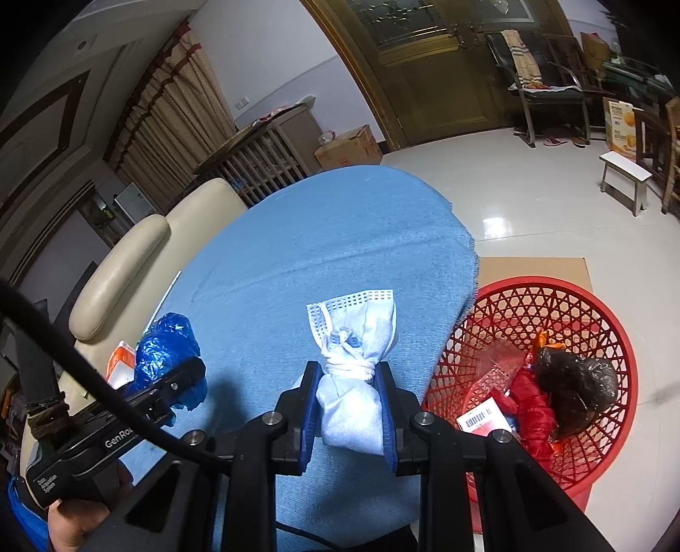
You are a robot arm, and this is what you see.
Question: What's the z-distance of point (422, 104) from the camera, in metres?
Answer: I'd estimate 1.825 metres.

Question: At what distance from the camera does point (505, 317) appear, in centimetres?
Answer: Looks like 27.1 centimetres.

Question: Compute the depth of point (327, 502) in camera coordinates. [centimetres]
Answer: Maybe 15.5 centimetres.

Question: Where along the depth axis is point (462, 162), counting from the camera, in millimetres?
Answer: It's about 1581 millimetres away.

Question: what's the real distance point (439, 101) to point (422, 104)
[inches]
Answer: roughly 6.4 inches

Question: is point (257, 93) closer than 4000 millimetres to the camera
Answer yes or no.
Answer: yes

